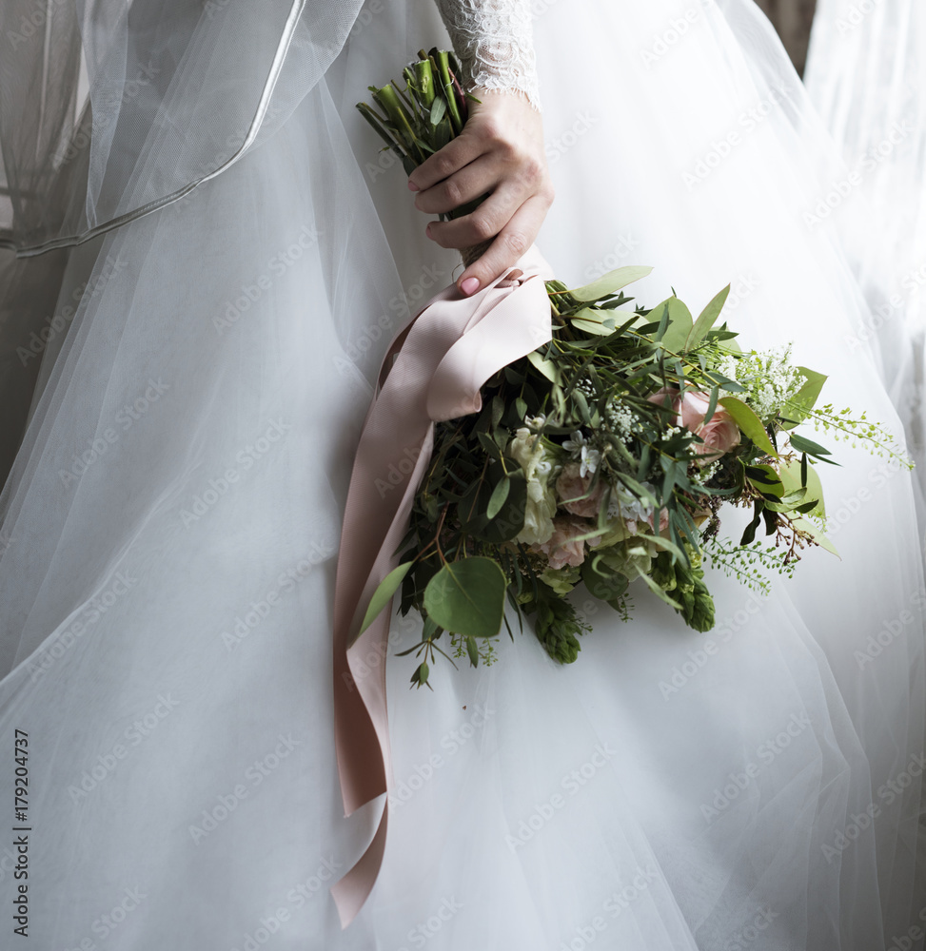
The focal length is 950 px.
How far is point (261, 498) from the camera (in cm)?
74.5
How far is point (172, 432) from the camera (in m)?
0.773
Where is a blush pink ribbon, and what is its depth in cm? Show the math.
Position in the image: (388, 503)
Endpoints: (341, 921), (531, 251)
Apparent size = sqrt((531 - 341)^2 + (921 - 251)^2) = 696 px
Physical size ≈ 54.1 cm
Distance from the camera = focal length * physical size / apparent size = 950 * 54.1 / 696 = 73.8 cm
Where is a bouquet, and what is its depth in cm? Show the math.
Position in the image: (600, 454)
Endpoints: (372, 87), (710, 625)
Apparent size = sqrt((710 - 372)^2 + (625 - 87)^2) = 635 px
Physical size ≈ 48.9 cm
Distance from the camera = focal length * physical size / apparent size = 950 * 48.9 / 635 = 73.2 cm
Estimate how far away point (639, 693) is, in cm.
81.3
